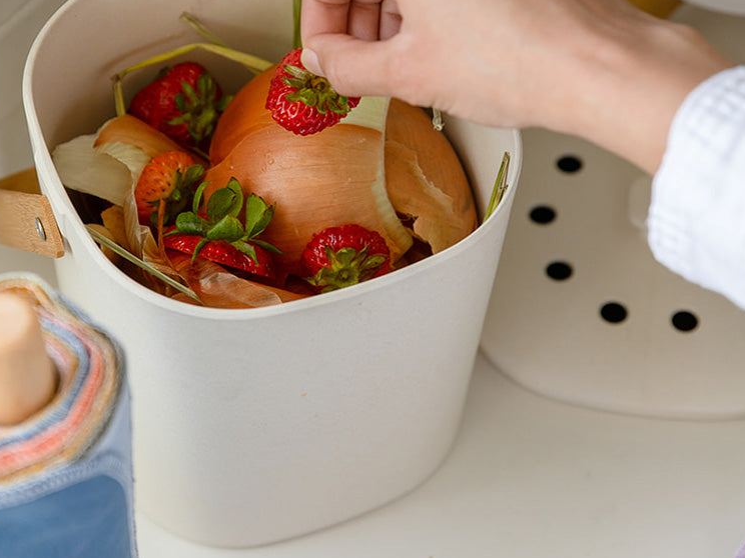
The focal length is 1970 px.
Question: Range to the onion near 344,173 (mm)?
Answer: 751 mm

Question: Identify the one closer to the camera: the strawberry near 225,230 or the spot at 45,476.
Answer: the spot at 45,476

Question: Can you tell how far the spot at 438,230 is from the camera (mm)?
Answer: 760 mm

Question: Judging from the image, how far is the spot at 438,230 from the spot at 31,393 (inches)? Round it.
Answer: 9 in

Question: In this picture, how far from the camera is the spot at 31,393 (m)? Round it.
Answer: 0.56 m

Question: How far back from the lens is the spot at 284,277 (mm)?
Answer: 764 mm

